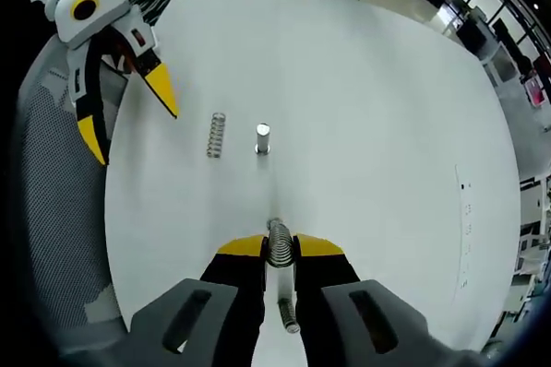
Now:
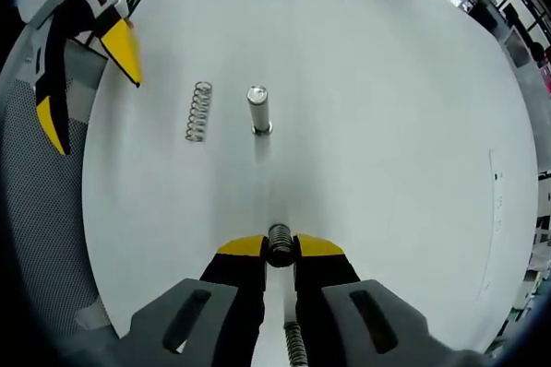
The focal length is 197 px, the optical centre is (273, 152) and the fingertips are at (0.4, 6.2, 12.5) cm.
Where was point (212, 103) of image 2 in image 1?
[225, 128]
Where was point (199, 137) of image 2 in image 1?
[216, 154]
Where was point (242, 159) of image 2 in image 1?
[247, 172]
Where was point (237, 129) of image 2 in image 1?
[244, 149]
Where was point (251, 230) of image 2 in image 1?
[252, 231]
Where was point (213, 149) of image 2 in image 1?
[226, 164]
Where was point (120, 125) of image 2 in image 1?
[144, 140]
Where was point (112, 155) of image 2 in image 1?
[135, 165]
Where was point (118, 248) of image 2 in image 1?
[138, 243]
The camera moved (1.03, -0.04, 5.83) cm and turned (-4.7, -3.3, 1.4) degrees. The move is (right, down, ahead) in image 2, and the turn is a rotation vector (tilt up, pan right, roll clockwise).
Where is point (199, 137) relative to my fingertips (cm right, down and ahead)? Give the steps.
Same point in image 1: (216, 154)
Lens distortion: small
Corrected for the turn = (216, 154) rotated by (4.7, 3.3, -1.4) degrees = (228, 139)
Shift in x = 228 − 199 = 29 px
Pixels from centre = 228 − 273 = -45 px
Depth = (focal length × move right − pixels from centre × move ahead) / shift = (197 × 1.03 − (-45) × 5.83) / 29 = (202.91 − (-262.35)) / 29 = 465.26 / 29 = 16.0 cm
Right of the camera ≈ -6.4 cm
Down from the camera ≈ -1.3 cm
From the fingertips = (right, down, depth) − fingertips = (-6.4, -1.3, 16.0) − (0.4, 6.2, 12.5) = (-6.8, -7.5, 3.5) cm
Between the fingers? no
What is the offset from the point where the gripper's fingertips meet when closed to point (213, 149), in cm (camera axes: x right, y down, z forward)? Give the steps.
Same point in image 1: (226, 164)
Lens distortion: small
Corrected for the turn = (226, 164) rotated by (4.7, 3.3, -1.4) degrees = (238, 149)
Shift in x = 238 − 213 = 25 px
Pixels from centre = 238 − 273 = -35 px
Depth = (focal length × move right − pixels from centre × move ahead) / shift = (197 × 1.03 − (-35) × 5.83) / 25 = (202.91 − (-204.05)) / 25 = 406.96 / 25 = 16.3 cm
Right of the camera = (x − centre x) × depth / focal length = (213 − 273) × 16.3 / 197 = -5.0 cm
Down from the camera = (y − centre y) × depth / focal length = (149 − 152) × 16.3 / 197 = -0.2 cm
From the fingertips = (right, down, depth) − fingertips = (-5.0, -0.2, 16.3) − (0.4, 6.2, 12.5) = (-5.4, -6.4, 3.8) cm
Between the fingers? no
